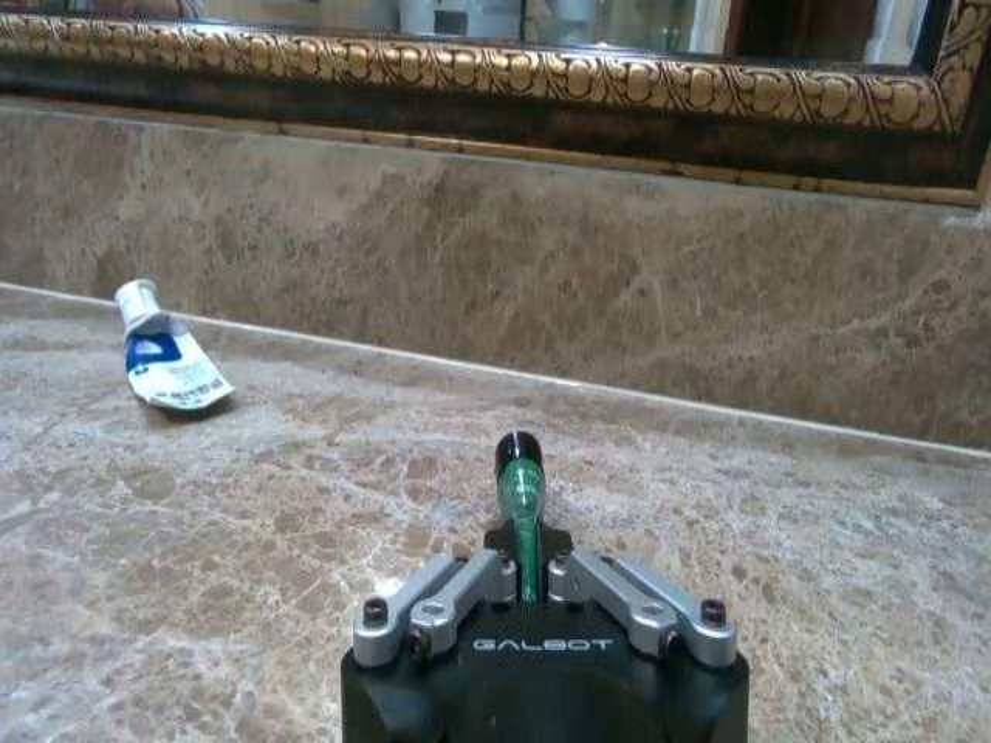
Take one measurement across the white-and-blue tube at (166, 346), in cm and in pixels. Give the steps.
Real span ≈ 5.8 cm
Opposite edges: (127, 378), (188, 330)
Span in pixels = √((188 − 127)² + (378 − 330)²) = 78 px
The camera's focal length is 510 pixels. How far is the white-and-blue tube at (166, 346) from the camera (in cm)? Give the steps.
Depth = focal length × real span / span in pixels = 510 × 5.8 / 78 = 37.9 cm
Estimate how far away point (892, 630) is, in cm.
21.9
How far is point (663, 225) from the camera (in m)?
0.357
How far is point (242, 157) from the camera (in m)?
0.406
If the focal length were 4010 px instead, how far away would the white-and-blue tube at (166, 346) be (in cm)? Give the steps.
Depth = focal length × real span / span in pixels = 4010 × 5.8 / 78 = 298.2 cm
